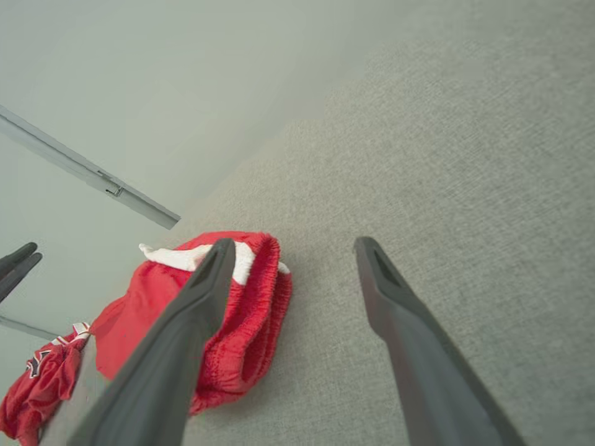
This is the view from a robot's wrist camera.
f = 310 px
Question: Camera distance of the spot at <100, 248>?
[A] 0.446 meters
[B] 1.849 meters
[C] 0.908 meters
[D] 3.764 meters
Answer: C

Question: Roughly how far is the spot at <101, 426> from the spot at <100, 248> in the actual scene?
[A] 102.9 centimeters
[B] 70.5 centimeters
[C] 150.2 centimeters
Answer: A

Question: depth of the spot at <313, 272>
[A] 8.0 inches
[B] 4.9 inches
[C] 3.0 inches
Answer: A

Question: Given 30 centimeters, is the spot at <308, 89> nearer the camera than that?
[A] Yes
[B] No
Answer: B

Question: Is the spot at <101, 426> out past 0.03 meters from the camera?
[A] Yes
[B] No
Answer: A

